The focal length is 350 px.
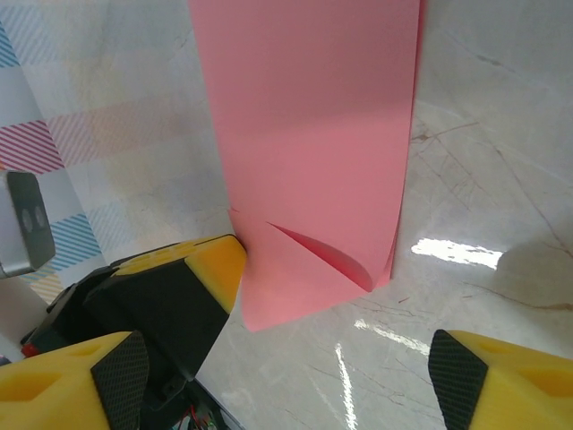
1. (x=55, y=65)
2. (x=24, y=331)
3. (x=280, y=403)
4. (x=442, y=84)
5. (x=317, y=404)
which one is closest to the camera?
(x=442, y=84)

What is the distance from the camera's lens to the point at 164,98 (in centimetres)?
20.4

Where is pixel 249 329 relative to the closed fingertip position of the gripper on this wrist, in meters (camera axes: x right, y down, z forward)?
(-0.024, 0.041, 0.143)

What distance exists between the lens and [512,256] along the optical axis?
8.9 centimetres

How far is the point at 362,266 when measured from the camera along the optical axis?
0.132m

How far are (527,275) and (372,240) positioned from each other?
0.047 m

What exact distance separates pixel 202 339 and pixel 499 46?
0.509ft

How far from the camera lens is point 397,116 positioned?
9.8 centimetres

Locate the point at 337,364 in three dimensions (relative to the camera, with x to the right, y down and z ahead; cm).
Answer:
(2.7, 7.3, 17.3)

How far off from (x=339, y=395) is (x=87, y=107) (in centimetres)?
33.0

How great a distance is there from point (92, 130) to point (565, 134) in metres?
0.382

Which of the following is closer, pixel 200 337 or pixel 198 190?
pixel 200 337

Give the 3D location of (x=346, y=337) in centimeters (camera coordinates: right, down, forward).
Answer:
(2.9, 5.4, 15.8)

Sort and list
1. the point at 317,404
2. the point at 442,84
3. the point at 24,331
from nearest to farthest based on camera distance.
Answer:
the point at 442,84 → the point at 24,331 → the point at 317,404

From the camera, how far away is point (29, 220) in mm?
155

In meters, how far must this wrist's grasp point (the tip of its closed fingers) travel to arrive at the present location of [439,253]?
0.053

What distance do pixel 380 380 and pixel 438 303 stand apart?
0.191ft

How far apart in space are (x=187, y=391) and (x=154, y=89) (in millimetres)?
381

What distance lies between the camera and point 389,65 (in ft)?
0.308

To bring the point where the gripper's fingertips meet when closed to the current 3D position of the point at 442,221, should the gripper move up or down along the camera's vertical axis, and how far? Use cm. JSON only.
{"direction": "up", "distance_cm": 3.3}

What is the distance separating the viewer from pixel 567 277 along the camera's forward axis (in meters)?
0.081

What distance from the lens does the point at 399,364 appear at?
0.138 metres

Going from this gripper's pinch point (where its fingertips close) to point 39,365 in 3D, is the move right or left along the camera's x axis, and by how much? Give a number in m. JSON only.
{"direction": "left", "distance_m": 0.052}

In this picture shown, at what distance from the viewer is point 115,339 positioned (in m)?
0.084

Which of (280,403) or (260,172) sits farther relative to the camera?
(280,403)

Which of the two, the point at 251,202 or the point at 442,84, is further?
the point at 251,202

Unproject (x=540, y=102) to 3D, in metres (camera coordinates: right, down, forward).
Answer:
(0.054, -0.024, 0.073)
